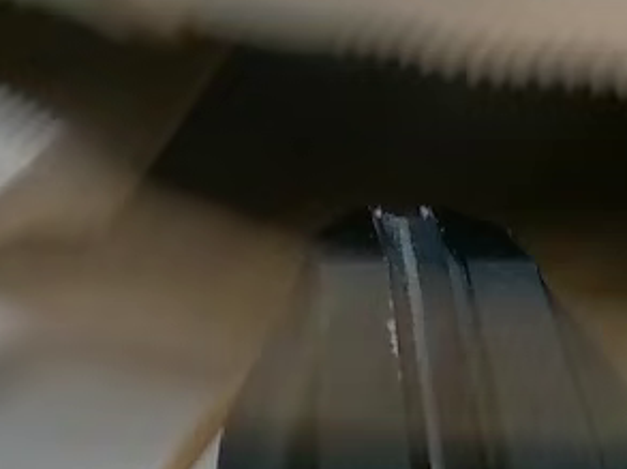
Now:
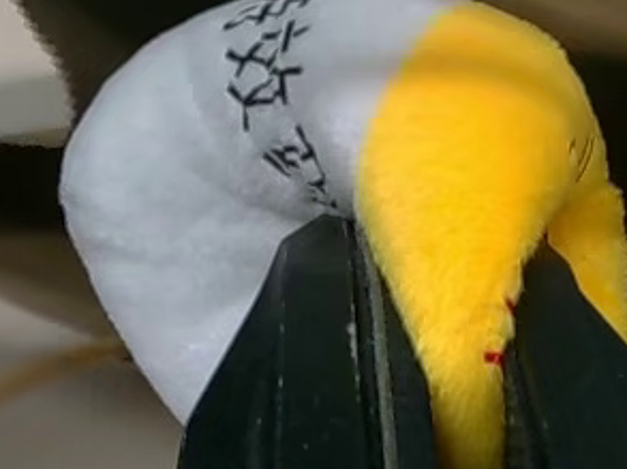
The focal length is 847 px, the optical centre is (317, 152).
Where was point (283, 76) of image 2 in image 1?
moved
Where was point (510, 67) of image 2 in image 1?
moved
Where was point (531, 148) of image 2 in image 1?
moved
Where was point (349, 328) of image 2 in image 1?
on the gripper
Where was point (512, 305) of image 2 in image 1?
on the gripper
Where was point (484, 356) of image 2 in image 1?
moved
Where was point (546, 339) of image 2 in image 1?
on the gripper
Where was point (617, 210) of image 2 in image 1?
on the gripper
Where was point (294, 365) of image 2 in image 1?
on the gripper
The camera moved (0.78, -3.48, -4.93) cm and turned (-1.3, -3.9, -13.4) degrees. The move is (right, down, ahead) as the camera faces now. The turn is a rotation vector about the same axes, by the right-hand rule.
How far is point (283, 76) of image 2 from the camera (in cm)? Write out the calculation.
In image 1: it moved, so can't triangulate
Depth ~ 9.3 cm
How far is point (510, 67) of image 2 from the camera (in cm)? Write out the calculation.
In image 1: it moved, so can't triangulate
Depth ~ 8.3 cm
